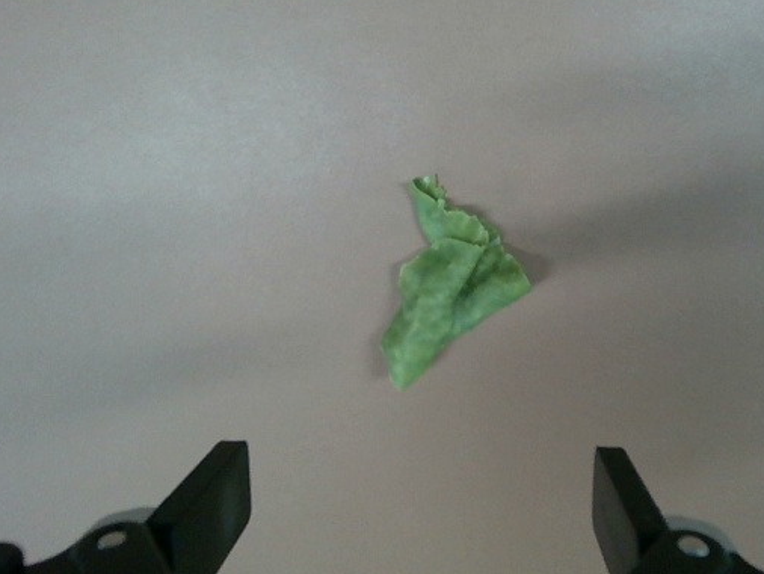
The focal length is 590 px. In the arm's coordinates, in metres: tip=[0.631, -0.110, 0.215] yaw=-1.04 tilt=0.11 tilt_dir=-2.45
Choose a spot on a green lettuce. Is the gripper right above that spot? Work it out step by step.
Green lettuce: pixel (462, 278)
Where the gripper would land: (436, 291)
Offset right in the image ≈ 0.017 m
Offset up in the image ≈ 0.007 m
Image right, in the arm's axes = (cos(yaw), sin(yaw)) = (cos(-1.04), sin(-1.04)) = (0.506, -0.862)
Image up, in the arm's axes = (-sin(yaw), cos(yaw)) = (0.862, 0.506)
Move = offset right · image right + offset up · image up = 0.017 · (0.506, -0.862) + 0.007 · (0.862, 0.506) = (0.015, -0.011) m
New position = tip + move = (0.631, -0.110) + (0.015, -0.011) = (0.646, -0.121) m
Length of the move = √(0.015² + (-0.011)²) = 0.019 m
Lined up (within 0.02 m)? 0.019 < 0.02, so yes
